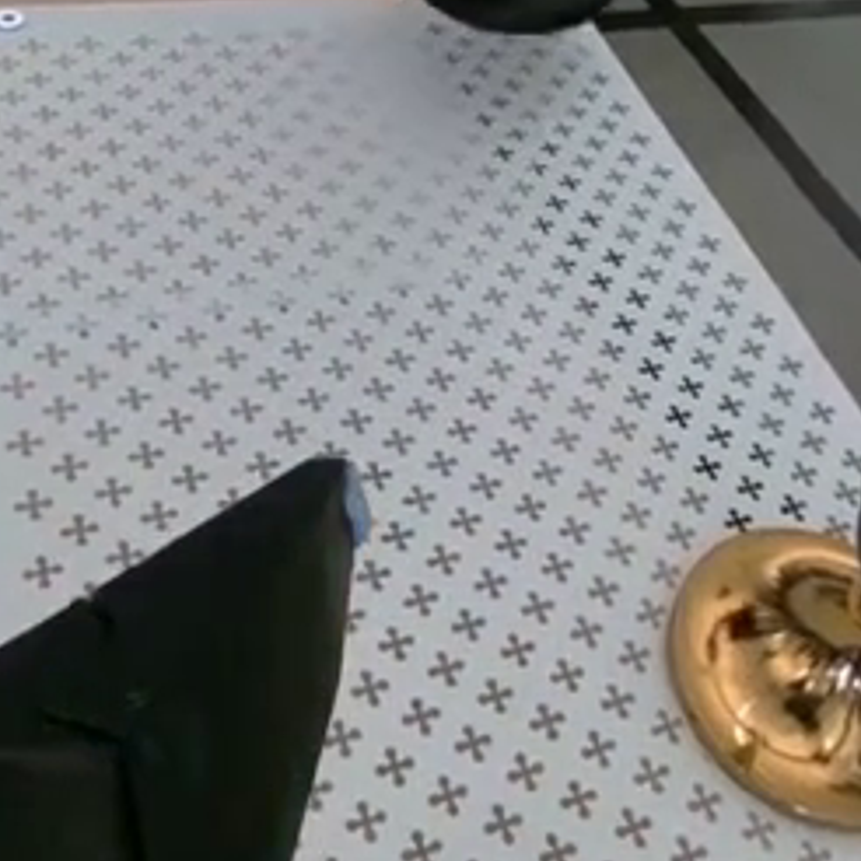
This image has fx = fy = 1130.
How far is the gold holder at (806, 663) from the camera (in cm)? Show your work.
Actual span ≈ 6.4 cm
Edge pixels: (736, 532), (837, 827)
Span in pixels = √((837 - 736)² + (827 - 532)²) = 312 px
Distance = focal length · actual span / span in pixels = 1130 · 6.4 / 312 = 23.2 cm
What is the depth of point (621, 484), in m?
0.267
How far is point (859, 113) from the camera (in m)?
2.247
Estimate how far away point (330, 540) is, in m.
0.095
